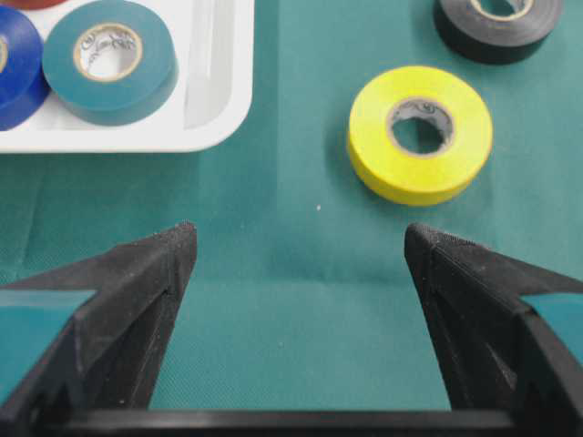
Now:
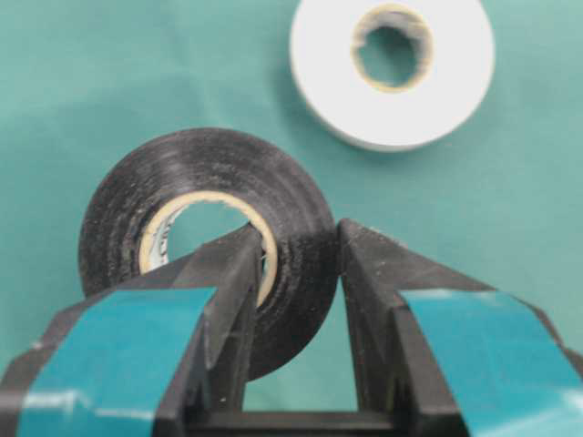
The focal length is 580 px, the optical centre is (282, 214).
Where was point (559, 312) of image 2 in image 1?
out of view
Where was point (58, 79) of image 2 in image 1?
out of view
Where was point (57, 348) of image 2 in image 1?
out of view
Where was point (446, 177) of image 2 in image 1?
out of view
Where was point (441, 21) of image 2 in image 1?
out of view
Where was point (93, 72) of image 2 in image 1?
out of view
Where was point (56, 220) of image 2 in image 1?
out of view
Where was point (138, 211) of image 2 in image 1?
out of view
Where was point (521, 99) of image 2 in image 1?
out of view
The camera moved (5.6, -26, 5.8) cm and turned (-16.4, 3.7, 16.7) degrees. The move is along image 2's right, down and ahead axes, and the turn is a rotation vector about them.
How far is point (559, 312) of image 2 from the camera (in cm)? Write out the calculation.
In image 1: out of view, so can't triangulate
Depth ≈ 24.1 cm
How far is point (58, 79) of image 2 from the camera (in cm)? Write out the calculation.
In image 1: out of view, so can't triangulate
Depth ≈ 24.8 cm
